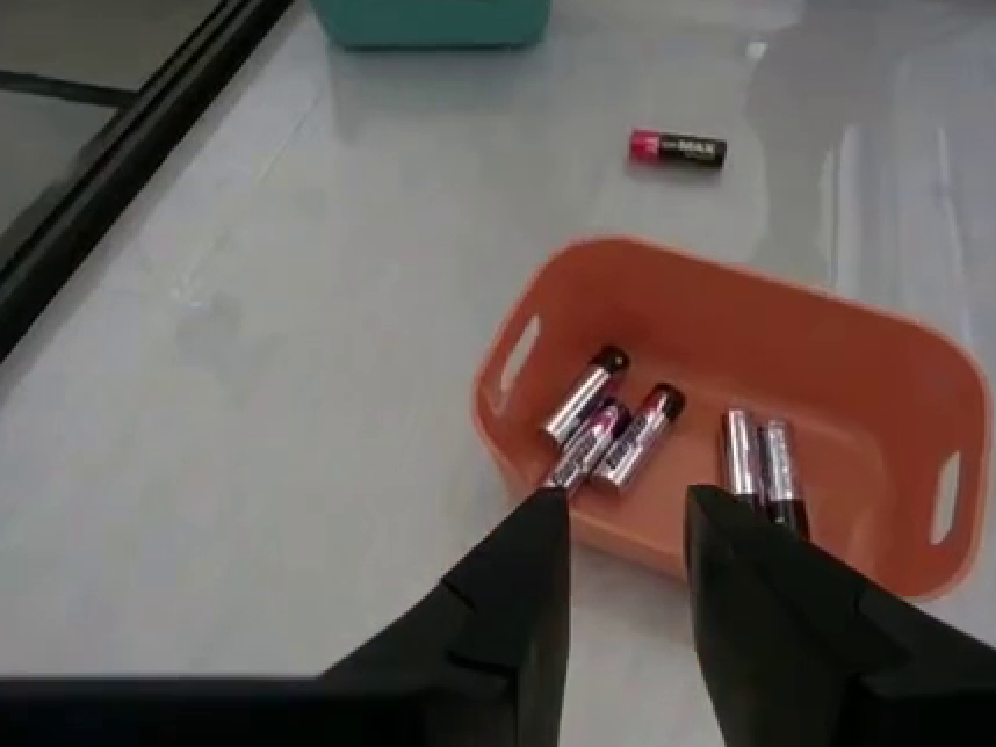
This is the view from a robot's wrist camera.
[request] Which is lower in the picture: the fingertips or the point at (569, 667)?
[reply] the point at (569, 667)
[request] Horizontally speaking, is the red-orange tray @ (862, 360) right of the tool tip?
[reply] yes
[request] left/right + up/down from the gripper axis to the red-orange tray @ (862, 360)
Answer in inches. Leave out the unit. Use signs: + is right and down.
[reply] (3.9, 1.0)
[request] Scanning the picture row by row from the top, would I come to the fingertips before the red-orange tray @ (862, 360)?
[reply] no
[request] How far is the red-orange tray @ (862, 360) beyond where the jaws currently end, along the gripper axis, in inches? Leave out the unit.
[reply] 6.2
